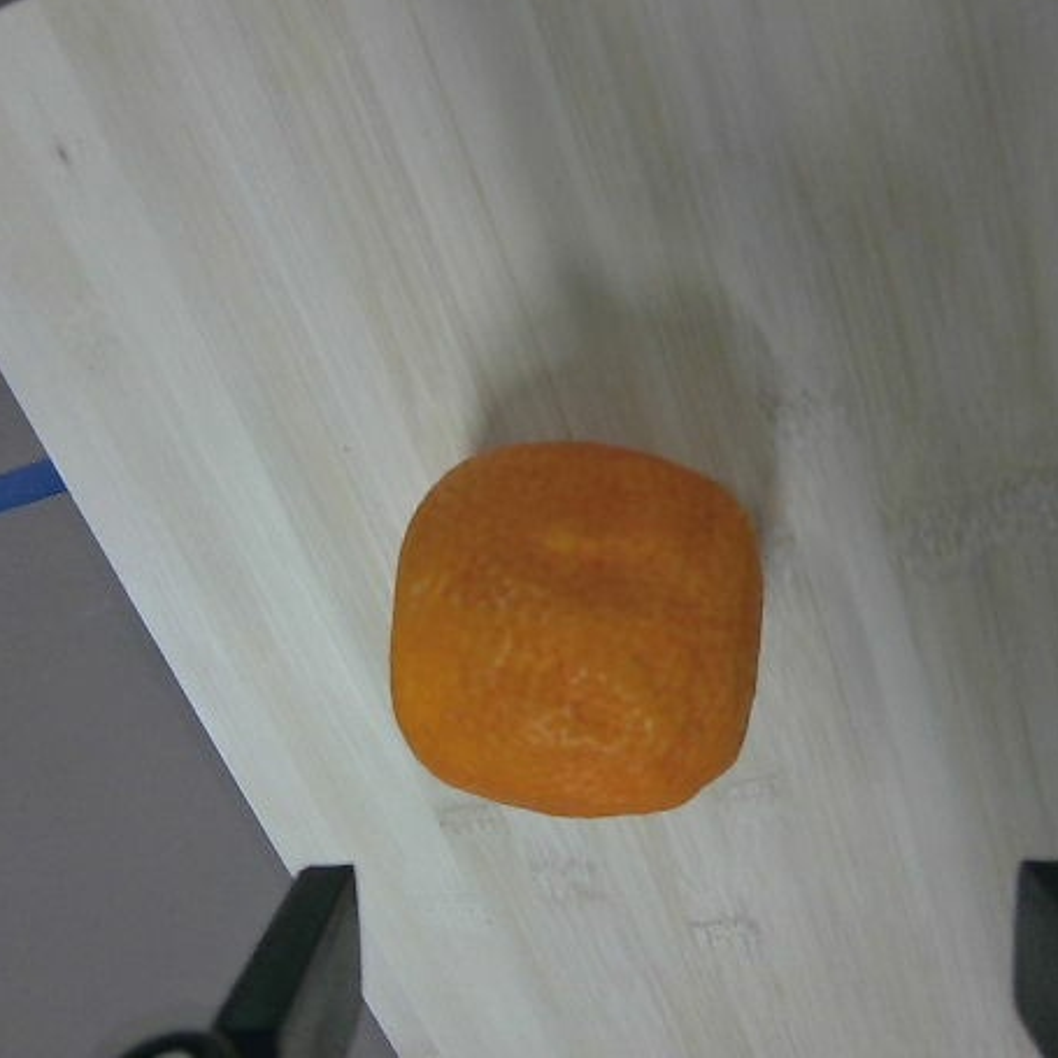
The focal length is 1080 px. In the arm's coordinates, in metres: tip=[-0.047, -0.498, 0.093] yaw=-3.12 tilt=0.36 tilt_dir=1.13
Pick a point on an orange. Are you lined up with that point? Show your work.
Orange: at (580, 582)
Spot straight below the gripper: (695, 761)
Error right in the image ~ -0.020 m
Error up in the image ~ 0.030 m
Image right, in the arm's axes = (cos(yaw), sin(yaw)) = (cos(-3.12), sin(-3.12)) = (-1.000, -0.022)
Image up, in the arm's axes = (-sin(yaw), cos(yaw)) = (0.022, -1.000)
Move = error right * image right + error up * image up = -0.020 * (-1.000, -0.022) + 0.030 * (0.022, -1.000) = (0.021, -0.030) m
New position = tip + move = (-0.047, -0.498) + (0.021, -0.030) = (-0.026, -0.528) m
Length of the move = sqrt(0.021**2 + (-0.030)**2) = 0.037 m
Lined up (within 0.02 m)? 0.037 >= 0.02, so no
